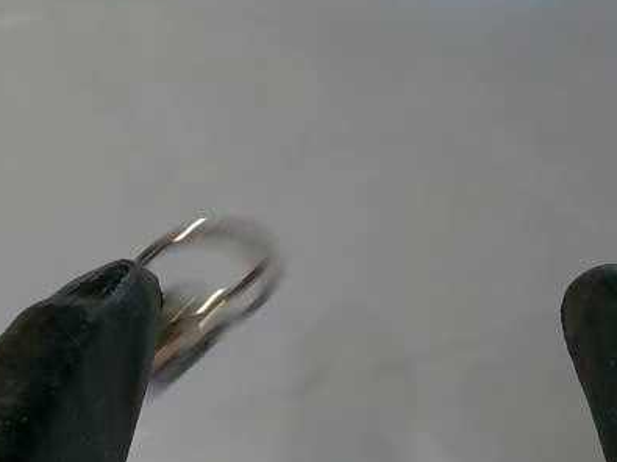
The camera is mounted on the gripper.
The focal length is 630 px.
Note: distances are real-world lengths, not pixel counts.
The direct distance between the spot at 105,69 and the spot at 30,330 works out to 0.276 meters.
Subtracting the depth of the spot at 30,330 from that of the spot at 105,69 gives 0.250 meters.
A straight line from the spot at 46,386 to the spot at 316,333 would be 0.112 meters long.
Weighing the spot at 46,386 against the spot at 316,333 for camera distance, the nearer is the spot at 46,386.
Comparing how far the spot at 594,283 and the spot at 278,381 are from the camera, the nearer is the spot at 594,283.
The straight-line distance between the spot at 289,311 and the spot at 594,283 is 0.097 meters.
In this image, the depth of the spot at 289,311 is roughly 0.178 meters.
